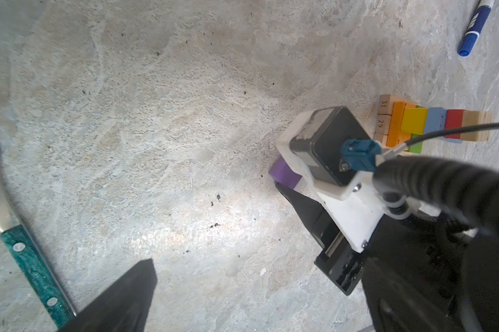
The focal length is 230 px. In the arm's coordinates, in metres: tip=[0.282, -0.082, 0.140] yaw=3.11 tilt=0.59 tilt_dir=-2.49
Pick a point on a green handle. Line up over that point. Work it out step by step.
Green handle: pixel (32, 271)
Going straight down, the gripper lands at: (189, 185)
Gap right in the image ≈ -0.108 m
Gap up in the image ≈ -0.040 m
Image right, in the arm's axes = (cos(yaw), sin(yaw)) = (cos(3.11), sin(3.11)) = (-1.000, 0.032)
Image up, in the arm's axes = (-sin(yaw), cos(yaw)) = (-0.032, -1.000)
Move = gap right × image right + gap up × image up = -0.108 × (-1.000, 0.032) + (-0.040) × (-0.032, -1.000) = (0.109, 0.037) m
Target = tip + move = (0.282, -0.082) + (0.109, 0.037) = (0.391, -0.045) m
Length of the move = √(0.109² + 0.037²) = 0.115 m
Lined up before moving (within 0.02 m)? 0.115 ≥ 0.02, so no
